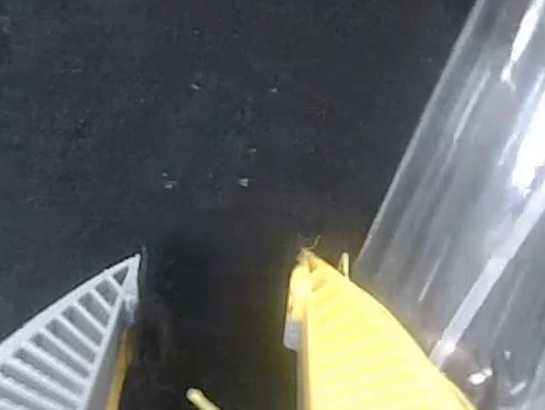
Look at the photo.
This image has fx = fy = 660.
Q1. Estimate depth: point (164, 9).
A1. approx. 14.5 cm

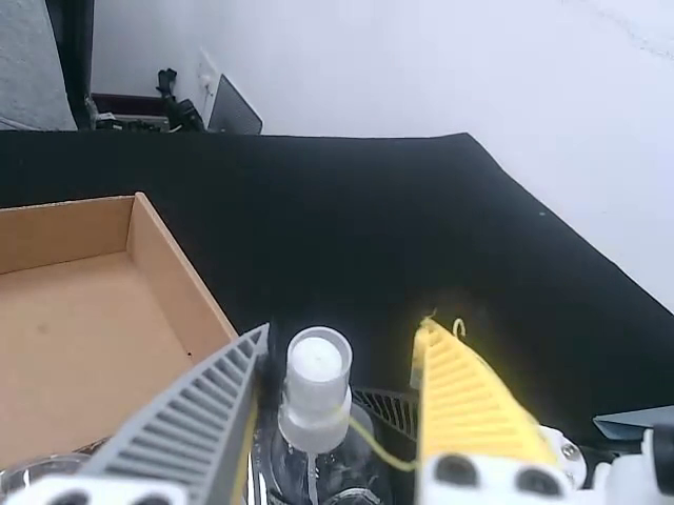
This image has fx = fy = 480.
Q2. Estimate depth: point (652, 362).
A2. approx. 55.3 cm

